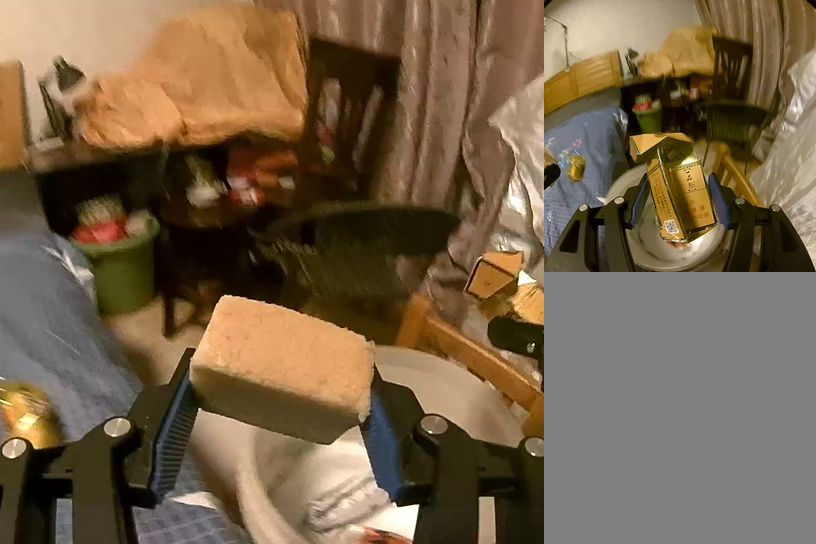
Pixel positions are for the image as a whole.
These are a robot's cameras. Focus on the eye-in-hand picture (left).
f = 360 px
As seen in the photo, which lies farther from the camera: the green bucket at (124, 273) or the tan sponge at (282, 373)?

the green bucket

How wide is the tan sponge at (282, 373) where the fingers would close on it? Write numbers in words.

five centimetres

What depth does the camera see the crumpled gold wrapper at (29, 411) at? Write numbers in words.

twenty-three centimetres

